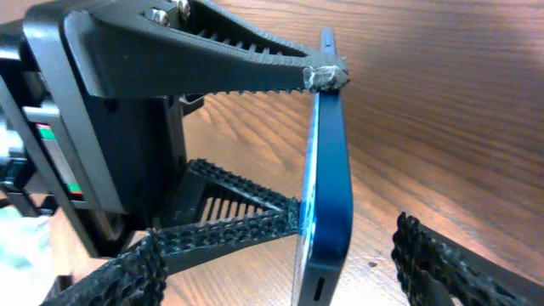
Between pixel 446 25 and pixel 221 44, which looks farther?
pixel 446 25

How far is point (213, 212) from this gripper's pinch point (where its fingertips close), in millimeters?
71

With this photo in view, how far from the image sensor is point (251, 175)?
0.32 m

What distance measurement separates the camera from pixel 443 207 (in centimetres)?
18.7

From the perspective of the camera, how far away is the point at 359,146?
0.24 meters

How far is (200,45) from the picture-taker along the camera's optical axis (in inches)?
2.75

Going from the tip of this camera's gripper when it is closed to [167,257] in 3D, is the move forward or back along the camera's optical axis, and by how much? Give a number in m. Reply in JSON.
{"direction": "forward", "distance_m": 0.027}

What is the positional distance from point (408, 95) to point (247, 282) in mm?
224

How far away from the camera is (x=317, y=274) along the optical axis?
0.174 ft

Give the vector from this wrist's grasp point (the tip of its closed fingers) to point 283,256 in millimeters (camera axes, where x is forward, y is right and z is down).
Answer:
(156, 13, 61)

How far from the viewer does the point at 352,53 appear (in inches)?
11.37

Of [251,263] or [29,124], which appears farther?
[251,263]

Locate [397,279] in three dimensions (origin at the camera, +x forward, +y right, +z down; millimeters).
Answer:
(81, 38, 38)

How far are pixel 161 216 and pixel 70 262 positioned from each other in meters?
0.55

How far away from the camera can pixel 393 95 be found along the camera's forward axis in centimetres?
24.1

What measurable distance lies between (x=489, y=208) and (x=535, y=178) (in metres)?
0.03

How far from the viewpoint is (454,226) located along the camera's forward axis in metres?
0.18

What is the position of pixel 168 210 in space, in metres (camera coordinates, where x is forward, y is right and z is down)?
(0.144, -0.053, 0.031)

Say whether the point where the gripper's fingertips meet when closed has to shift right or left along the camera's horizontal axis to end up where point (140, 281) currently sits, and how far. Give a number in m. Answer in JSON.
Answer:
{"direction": "left", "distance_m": 0.038}

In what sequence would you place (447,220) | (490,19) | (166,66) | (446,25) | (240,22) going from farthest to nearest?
(446,25) → (490,19) → (447,220) → (240,22) → (166,66)

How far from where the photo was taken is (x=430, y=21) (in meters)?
0.24

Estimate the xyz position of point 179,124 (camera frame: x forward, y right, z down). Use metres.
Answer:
(0.152, -0.049, -0.015)

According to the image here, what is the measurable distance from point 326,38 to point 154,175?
0.11 m

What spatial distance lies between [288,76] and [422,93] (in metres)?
0.19

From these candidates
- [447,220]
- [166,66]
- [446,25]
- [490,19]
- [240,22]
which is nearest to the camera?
[166,66]
